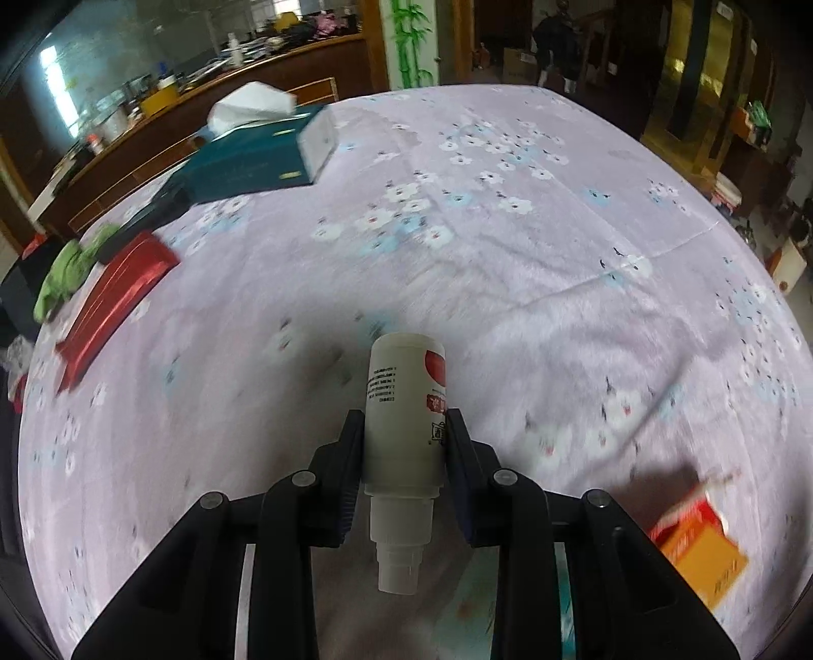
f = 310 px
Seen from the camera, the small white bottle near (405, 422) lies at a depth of 10 centimetres.
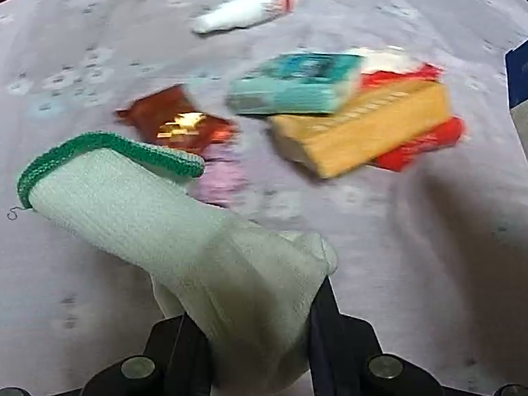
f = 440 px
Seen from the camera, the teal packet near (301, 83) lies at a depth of 26 centimetres.
